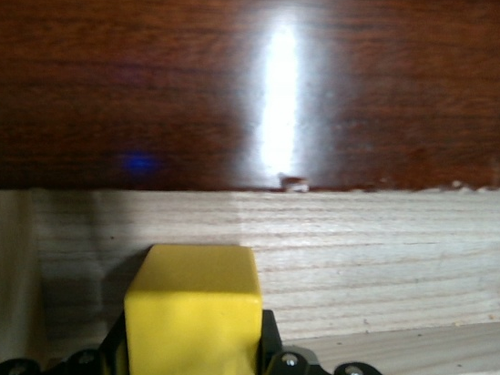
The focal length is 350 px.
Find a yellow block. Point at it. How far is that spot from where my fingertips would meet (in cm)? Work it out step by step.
Where the fingertips would meet: pixel (200, 329), depth ≈ 16.4 cm
Yellow block: pixel (194, 297), depth ≈ 12.7 cm
Forward = object depth − fingertip depth = 12.7 − 16.4 = -3.7 cm
Right of the fingertips ≈ 0.0 cm
Down from the fingertips ≈ -2.5 cm
Distance = √(forward² + right² + down²) = √((-3.7)² + 0.0² + (-2.5)²) = 4.5 cm
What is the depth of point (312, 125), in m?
0.084
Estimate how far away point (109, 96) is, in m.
0.076
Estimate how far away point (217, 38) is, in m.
0.077
